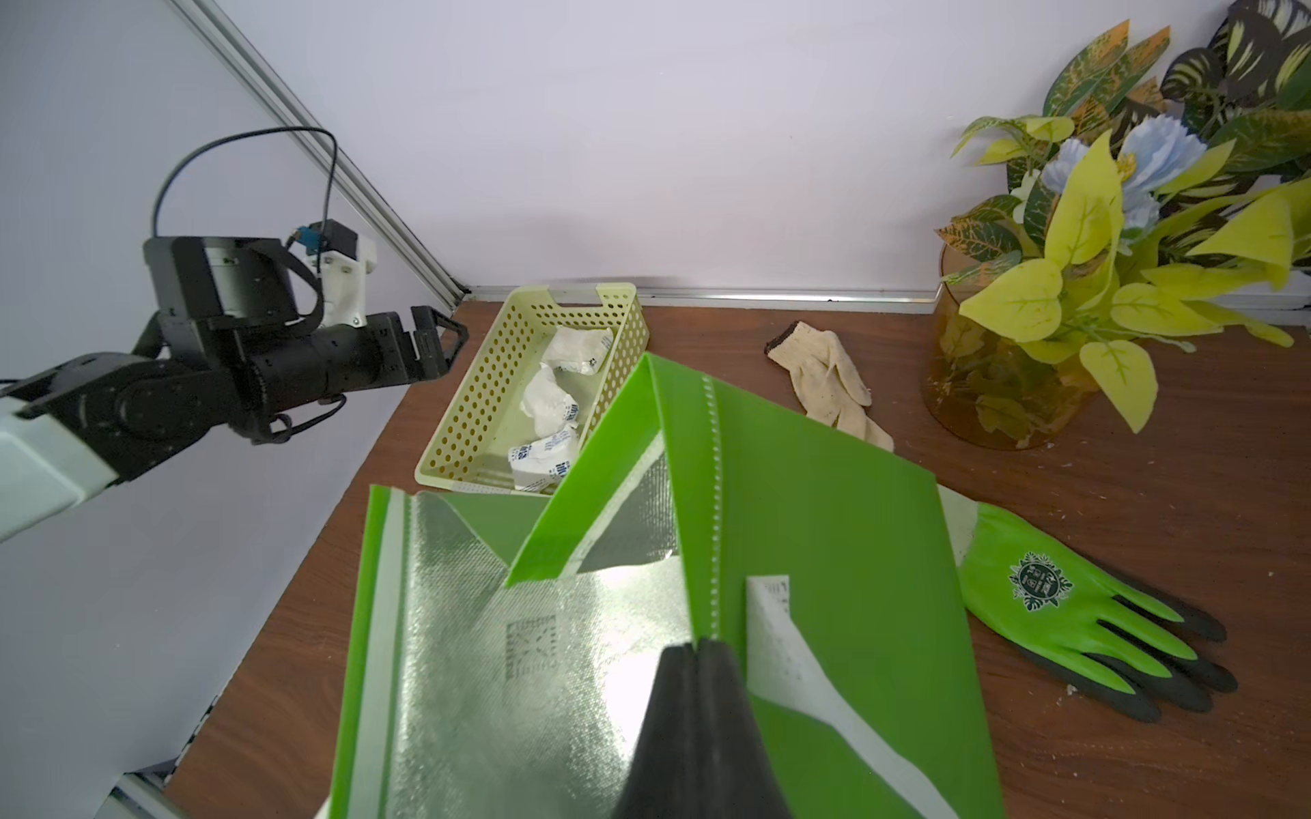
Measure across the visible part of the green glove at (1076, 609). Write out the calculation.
Real span ≈ 9.2 cm
Opposite edges: (1045, 669), (1098, 567)
Apparent span = √((1098 - 1045)² + (669 - 567)²) = 115 px
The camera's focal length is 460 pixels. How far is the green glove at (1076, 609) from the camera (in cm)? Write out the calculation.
Distance from the camera = focal length × real span / apparent span = 460 × 9.2 / 115 = 36.8 cm
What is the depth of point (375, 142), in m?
0.639
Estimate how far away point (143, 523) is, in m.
0.538
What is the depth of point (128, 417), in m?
0.283
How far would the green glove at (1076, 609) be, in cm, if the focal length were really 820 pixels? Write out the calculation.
Distance from the camera = focal length × real span / apparent span = 820 × 9.2 / 115 = 65.6 cm
